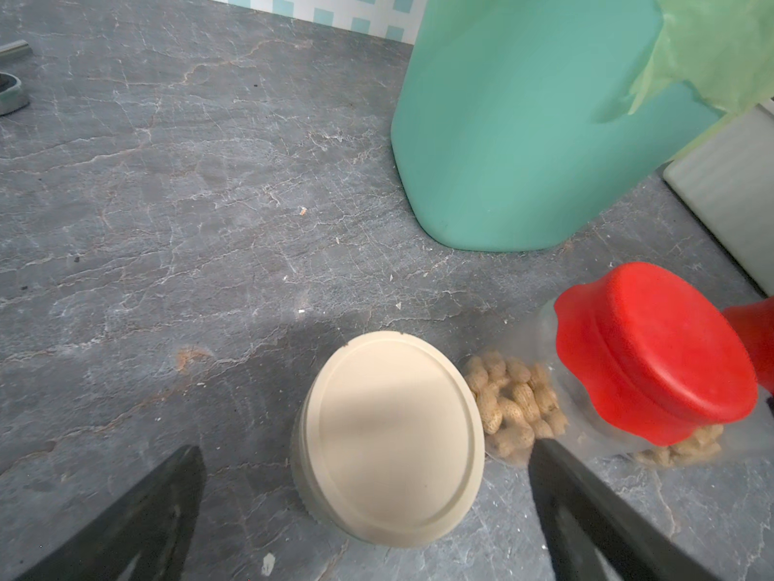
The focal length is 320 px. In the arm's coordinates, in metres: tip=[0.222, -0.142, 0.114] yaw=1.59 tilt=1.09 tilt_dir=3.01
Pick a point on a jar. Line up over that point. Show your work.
Jar: pixel (617, 374)
Where the gripper would land: (339, 476)
Gap right in the picture ≈ 0.100 m
Gap up in the picture ≈ 0.031 m
Picture right, in the arm's axes = (cos(yaw), sin(yaw)) = (cos(1.59), sin(1.59)) = (-0.019, 1.000)
Picture up, in the arm's axes = (-sin(yaw), cos(yaw)) = (-1.000, -0.019)
Move = gap right × picture right + gap up × picture up = 0.100 × (-0.019, 1.000) + 0.031 × (-1.000, -0.019) = (-0.033, 0.099) m
Goal = tip + move = (0.222, -0.142) + (-0.033, 0.099) = (0.189, -0.043) m
Length of the move = √((-0.033)² + 0.099²) = 0.104 m
Lined up before the move (within 0.02 m)? 0.104 ≥ 0.02, so no
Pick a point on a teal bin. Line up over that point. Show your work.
Teal bin: pixel (521, 148)
Where the gripper would land: (339, 476)
Gap right in the picture ≈ 0.103 m
Gap up in the picture ≈ 0.171 m
Picture right, in the arm's axes = (cos(yaw), sin(yaw)) = (cos(1.59), sin(1.59)) = (-0.019, 1.000)
Picture up, in the arm's axes = (-sin(yaw), cos(yaw)) = (-1.000, -0.019)
Move = gap right × picture right + gap up × picture up = 0.103 × (-0.019, 1.000) + 0.171 × (-1.000, -0.019) = (-0.173, 0.100) m
Goal = tip + move = (0.222, -0.142) + (-0.173, 0.100) = (0.049, -0.042) m
Length of the move = √((-0.173)² + 0.100²) = 0.200 m
Lined up before the move (within 0.02 m)? 0.200 ≥ 0.02, so no
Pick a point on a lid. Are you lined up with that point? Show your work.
Lid: pixel (392, 424)
Where the gripper would land: (339, 476)
Gap right in the picture ≈ 0.021 m
Gap up in the picture ≈ 0.018 m
Picture right, in the arm's axes = (cos(yaw), sin(yaw)) = (cos(1.59), sin(1.59)) = (-0.019, 1.000)
Picture up, in the arm's axes = (-sin(yaw), cos(yaw)) = (-1.000, -0.019)
Move = gap right × picture right + gap up × picture up = 0.021 × (-0.019, 1.000) + 0.018 × (-1.000, -0.019) = (-0.018, 0.021) m
Goal = tip + move = (0.222, -0.142) + (-0.018, 0.021) = (0.204, -0.121) m
Length of the move = √((-0.018)² + 0.021²) = 0.028 m
Lined up (within 0.02 m)? 0.028 ≥ 0.02, so no
